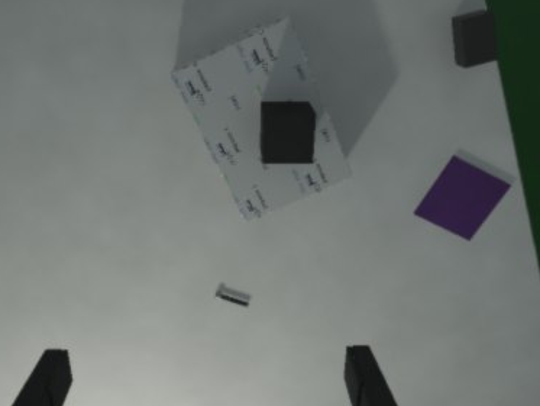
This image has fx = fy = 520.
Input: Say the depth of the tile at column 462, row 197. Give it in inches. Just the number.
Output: 21.4
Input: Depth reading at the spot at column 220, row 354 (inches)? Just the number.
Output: 24.0
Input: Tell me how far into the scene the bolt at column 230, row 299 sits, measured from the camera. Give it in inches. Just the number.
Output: 22.5
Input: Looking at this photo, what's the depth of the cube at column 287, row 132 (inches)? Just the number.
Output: 16.5
